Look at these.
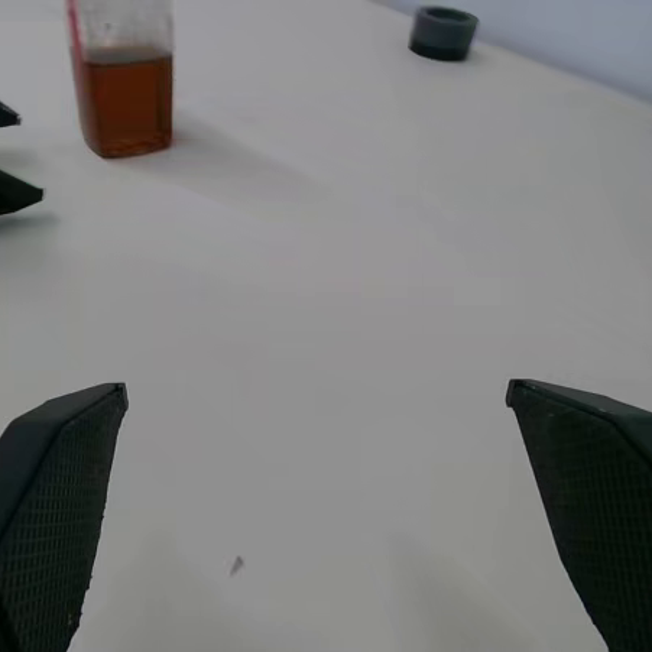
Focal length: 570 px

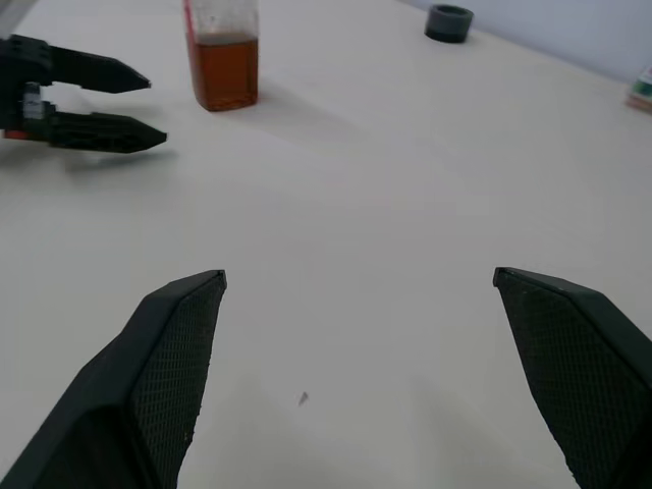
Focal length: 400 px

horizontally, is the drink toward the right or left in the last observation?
left
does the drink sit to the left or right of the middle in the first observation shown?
left
